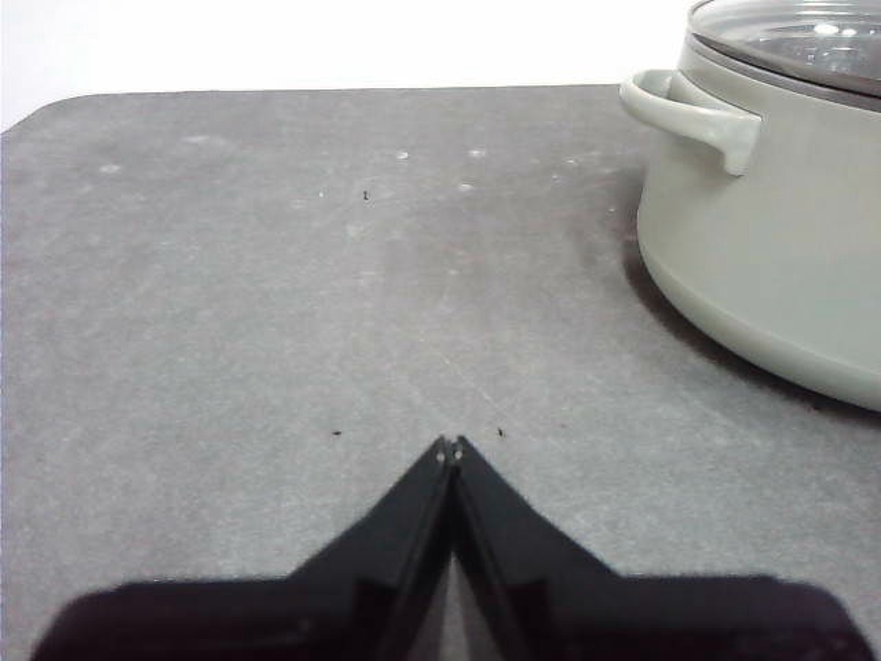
To close up the packing gap between the gripper and the lid @ 823,42, which direction should the lid @ 823,42 be pushed, as seen from the camera, left or right?
Left.
Could the gripper sweep through the whole right half of the photo and hit the part of the pot @ 760,214?
Yes.
Suppose you stand behind the camera facing the same way. Which shoulder, right or left, is the pot @ 760,214 farther from?
Left.
Someone sharing the camera's viewpoint is told to glance toward the lid @ 823,42. With 12 o'clock straight ahead, should they glance nearer 3 o'clock or 9 o'clock?
3 o'clock.
